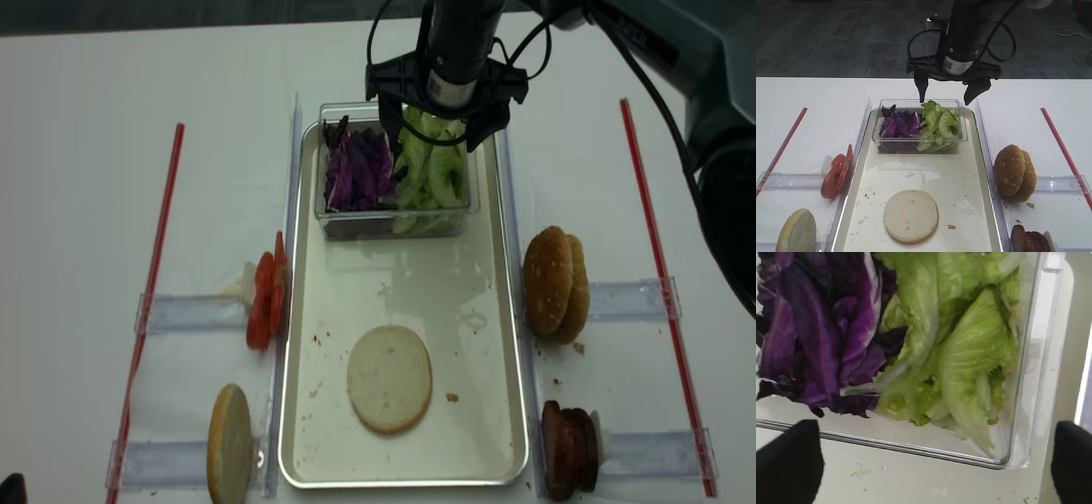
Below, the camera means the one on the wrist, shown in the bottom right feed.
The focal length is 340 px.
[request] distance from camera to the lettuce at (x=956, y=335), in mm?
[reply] 188 mm
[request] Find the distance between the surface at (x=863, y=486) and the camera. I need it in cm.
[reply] 27.6 cm
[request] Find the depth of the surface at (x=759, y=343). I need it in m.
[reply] 0.236 m
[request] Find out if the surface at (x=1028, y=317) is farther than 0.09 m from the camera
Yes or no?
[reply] Yes
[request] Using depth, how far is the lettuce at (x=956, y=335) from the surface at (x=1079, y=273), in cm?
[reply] 9.2 cm
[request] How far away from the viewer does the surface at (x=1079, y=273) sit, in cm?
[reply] 20.7 cm
